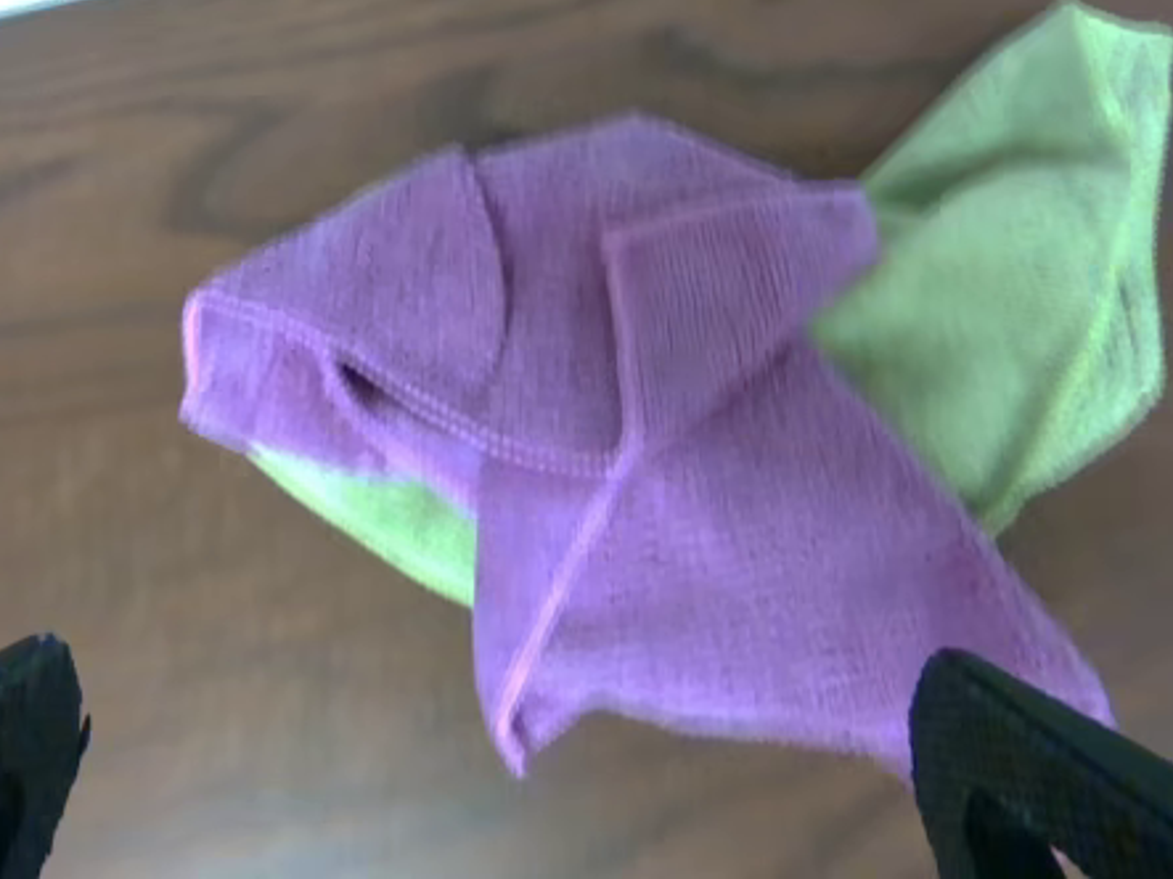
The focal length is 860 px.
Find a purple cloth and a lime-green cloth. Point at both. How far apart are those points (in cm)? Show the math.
Purple cloth: at (515, 337), depth: about 22.1 cm
Lime-green cloth: at (991, 337), depth: about 21.6 cm
Offset across the image: about 12.0 cm
Depth offset = 22.1 - 21.6 = 0.5 cm
Straight-line distance = sqrt(offset across the image^2 + depth offset^2) = sqrt(12.0^2 + 0.5^2) = 12.0 cm
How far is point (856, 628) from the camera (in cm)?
20.1
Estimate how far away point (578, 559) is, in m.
0.211
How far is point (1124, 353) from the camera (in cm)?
21.6
